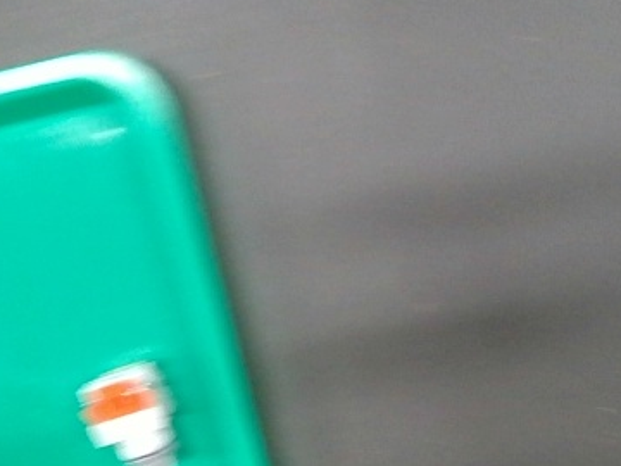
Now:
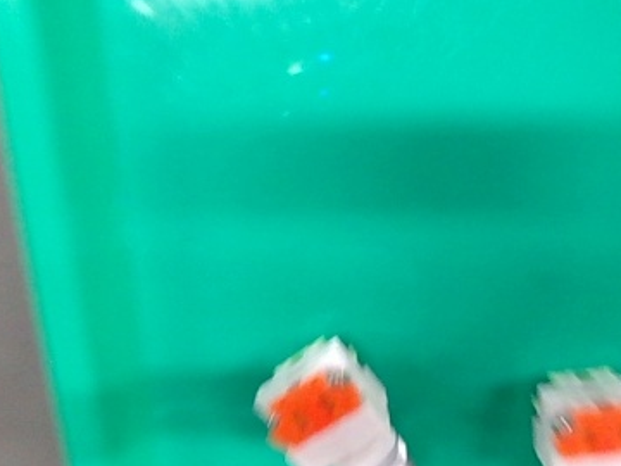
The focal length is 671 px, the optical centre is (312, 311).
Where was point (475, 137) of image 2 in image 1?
[1, 238]
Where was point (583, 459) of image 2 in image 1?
[112, 418]
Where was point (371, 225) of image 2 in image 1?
out of view
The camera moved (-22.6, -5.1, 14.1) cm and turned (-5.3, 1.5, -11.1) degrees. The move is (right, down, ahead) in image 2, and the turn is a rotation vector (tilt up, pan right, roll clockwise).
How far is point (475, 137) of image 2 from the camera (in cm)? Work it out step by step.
In image 1: (1, 238)
Lens distortion: small
Without the rotation = (1, 238) rotated by (5.3, -1.5, 11.1) degrees = (0, 111)
Shift in x = 0 - 475 = -475 px
Pixels from centre = 0 - 312 = -312 px
Depth = (focal length * move right - pixels from centre * move ahead) / shift = (671 * (-22.6) - (-312) * 14.1) / (-475) = (-15164.6 - (-4399.2)) / (-475) = -10765.4 / (-475) = 22.7 cm
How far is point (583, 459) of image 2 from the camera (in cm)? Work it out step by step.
In image 1: (112, 418)
Lens distortion: small
Without the rotation = (112, 418) rotated by (5.3, -1.5, 11.1) degrees = (83, 314)
Shift in x = 83 - 583 = -500 px
Pixels from centre = 83 - 312 = -229 px
Depth = (focal length * move right - pixels from centre * move ahead) / shift = (671 * (-22.6) - (-229) * 14.1) / (-500) = (-15164.6 - (-3228.9)) / (-500) = -11935.7 / (-500) = 23.9 cm
